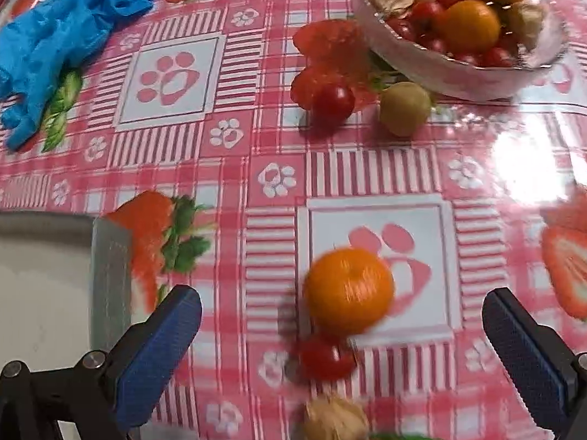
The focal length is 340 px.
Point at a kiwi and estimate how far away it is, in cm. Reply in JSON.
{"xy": [406, 108], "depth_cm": 15.9}
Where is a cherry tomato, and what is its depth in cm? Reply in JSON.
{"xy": [333, 102], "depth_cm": 16.6}
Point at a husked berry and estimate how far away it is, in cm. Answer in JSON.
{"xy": [334, 423], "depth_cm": 11.3}
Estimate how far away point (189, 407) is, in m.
0.135
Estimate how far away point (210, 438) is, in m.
0.129
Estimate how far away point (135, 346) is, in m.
0.070
